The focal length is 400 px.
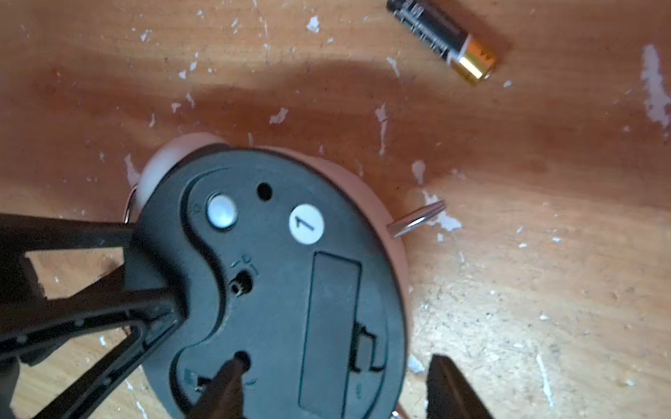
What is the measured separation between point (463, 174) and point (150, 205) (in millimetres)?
129

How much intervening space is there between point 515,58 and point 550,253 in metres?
0.075

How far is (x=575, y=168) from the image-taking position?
156 millimetres

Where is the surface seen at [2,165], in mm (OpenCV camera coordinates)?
(-226, -29, 273)

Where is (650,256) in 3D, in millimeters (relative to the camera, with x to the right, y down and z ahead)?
(118, 16, 153)

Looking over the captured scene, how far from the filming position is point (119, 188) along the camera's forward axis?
24.0 cm

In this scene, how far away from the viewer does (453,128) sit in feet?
0.552

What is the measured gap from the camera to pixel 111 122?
0.234m

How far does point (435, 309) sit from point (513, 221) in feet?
0.165

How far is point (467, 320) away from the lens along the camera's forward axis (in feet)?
0.599

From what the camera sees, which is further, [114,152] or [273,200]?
[114,152]

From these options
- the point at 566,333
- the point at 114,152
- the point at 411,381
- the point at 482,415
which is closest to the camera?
the point at 482,415

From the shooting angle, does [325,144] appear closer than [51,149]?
Yes

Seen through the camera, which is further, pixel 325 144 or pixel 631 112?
pixel 325 144

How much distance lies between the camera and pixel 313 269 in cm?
14.5

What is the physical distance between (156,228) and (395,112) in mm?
109

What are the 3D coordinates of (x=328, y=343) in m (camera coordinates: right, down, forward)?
(-0.003, 0.043, 0.148)

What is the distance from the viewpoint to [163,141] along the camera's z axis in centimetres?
22.3

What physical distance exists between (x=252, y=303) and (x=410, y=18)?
0.394 ft

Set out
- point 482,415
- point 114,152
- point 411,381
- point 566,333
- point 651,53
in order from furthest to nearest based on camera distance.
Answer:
point 114,152 → point 411,381 → point 566,333 → point 651,53 → point 482,415

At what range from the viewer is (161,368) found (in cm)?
17.5

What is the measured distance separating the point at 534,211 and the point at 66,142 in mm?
266

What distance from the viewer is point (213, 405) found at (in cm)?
8.3
